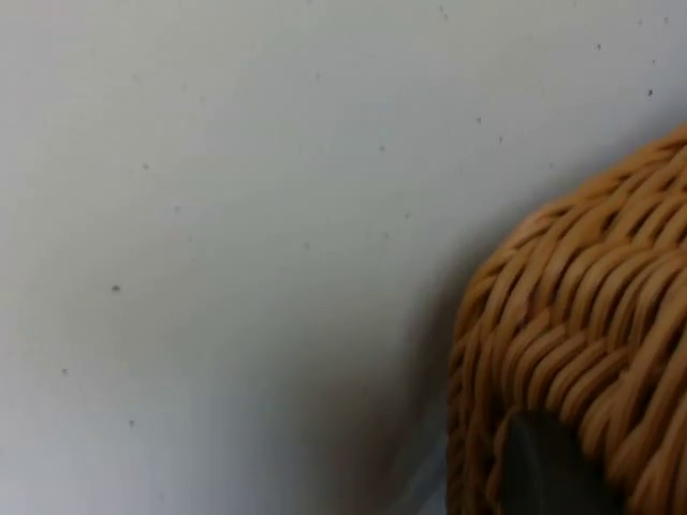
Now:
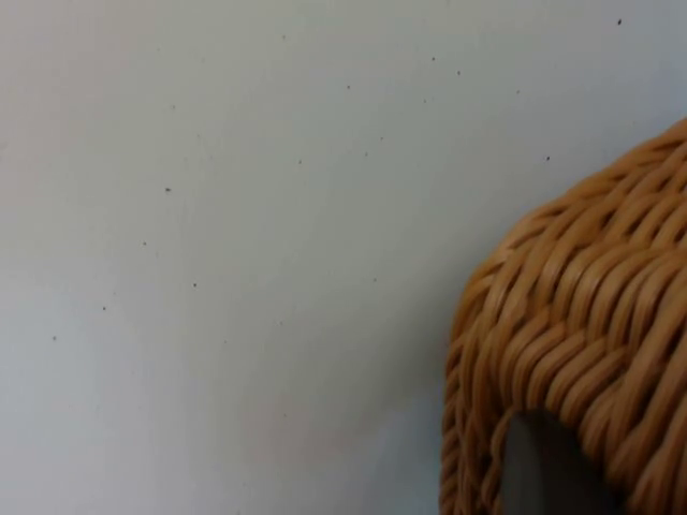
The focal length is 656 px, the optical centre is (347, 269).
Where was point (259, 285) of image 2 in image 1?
[233, 422]
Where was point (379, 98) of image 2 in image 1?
[421, 169]
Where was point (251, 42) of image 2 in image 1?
[279, 78]
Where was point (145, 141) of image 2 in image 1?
[99, 216]
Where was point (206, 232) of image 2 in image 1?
[172, 352]
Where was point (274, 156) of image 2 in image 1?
[282, 241]
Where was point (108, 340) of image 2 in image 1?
out of view
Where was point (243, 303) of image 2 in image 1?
[207, 448]
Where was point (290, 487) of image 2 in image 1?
out of view
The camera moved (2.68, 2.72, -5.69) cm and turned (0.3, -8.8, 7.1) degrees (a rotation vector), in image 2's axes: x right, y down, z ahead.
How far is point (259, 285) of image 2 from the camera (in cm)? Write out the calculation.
Same point in image 1: (233, 422)
Lens distortion: small
Corrected for the turn = (233, 422) rotated by (-0.3, 8.8, -7.1) degrees = (354, 430)
Disparity in y = 430 - 285 = 145 px
Pixels from centre = 430 - 269 = 161 px
Depth = (focal length × move down - pixels from centre × move ahead) / disparity = (656 × 2.72 - 161 × (-5.69)) / 145 = (1784.32 - (-916.09)) / 145 = 2700.41 / 145 = 18.6 cm
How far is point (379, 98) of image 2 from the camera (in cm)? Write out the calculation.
Same point in image 1: (421, 169)
Lens distortion: small
Corrected for the turn = (421, 169) rotated by (-0.3, 8.8, -7.1) degrees = (512, 155)
Disparity in x = 512 - 379 = 133 px
Pixels from centre = 512 - 347 = 165 px
Depth = (focal length × move right - pixels from centre × move ahead) / disparity = (656 × 2.68 - 165 × (-5.69)) / 133 = (1758.08 - (-938.85)) / 133 = 2696.93 / 133 = 20.3 cm
